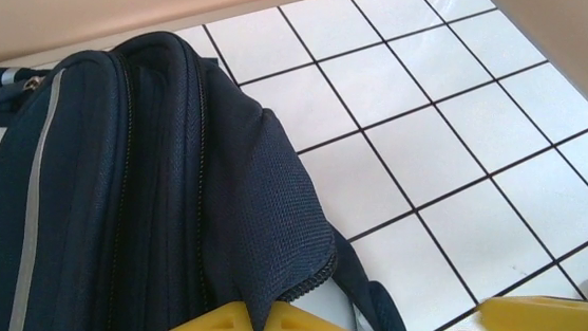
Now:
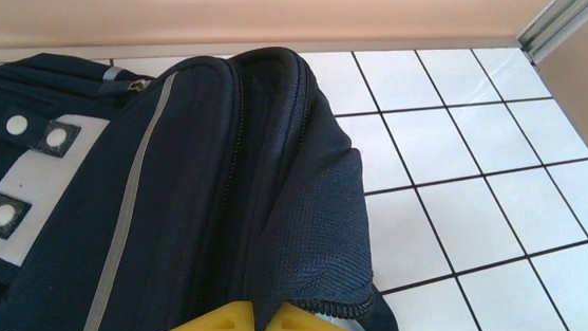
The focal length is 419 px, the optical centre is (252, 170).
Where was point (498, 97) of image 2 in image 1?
[440, 20]
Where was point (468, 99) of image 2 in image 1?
[407, 29]
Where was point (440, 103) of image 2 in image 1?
[378, 39]
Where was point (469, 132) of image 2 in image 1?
[413, 63]
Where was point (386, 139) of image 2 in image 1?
[326, 88]
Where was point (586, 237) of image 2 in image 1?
[548, 143]
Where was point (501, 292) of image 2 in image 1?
[466, 217]
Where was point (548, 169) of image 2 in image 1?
[501, 83]
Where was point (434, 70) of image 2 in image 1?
[368, 7]
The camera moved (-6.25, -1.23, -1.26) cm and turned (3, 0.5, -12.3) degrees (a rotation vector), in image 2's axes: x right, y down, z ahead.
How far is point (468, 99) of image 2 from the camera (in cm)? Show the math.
Same point in image 1: (407, 29)
Lens distortion: small
Corrected for the turn = (407, 29) rotated by (-3, -0.5, 12.3) degrees = (424, 88)
Disparity in x = 424 − 468 = -44 px
Pixels from centre = 424 − 252 = 172 px
Depth = (focal length × move right − pixels from centre × move ahead) ÷ disparity = (419 × (-6.25) − 172 × (-1.26)) ÷ (-44) = (-2618.75 − (-216.72)) ÷ (-44) = -2402.03 ÷ (-44) = 54.6 cm
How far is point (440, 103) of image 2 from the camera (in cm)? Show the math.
Same point in image 1: (378, 39)
Lens distortion: small
Corrected for the turn = (378, 39) rotated by (-3, -0.5, 12.3) degrees = (395, 92)
Disparity in x = 395 − 440 = -45 px
Pixels from centre = 395 − 252 = 143 px
Depth = (focal length × move right − pixels from centre × move ahead) ÷ disparity = (419 × (-6.25) − 143 × (-1.26)) ÷ (-45) = (-2618.75 − (-180.18)) ÷ (-45) = -2438.57 ÷ (-45) = 54.2 cm
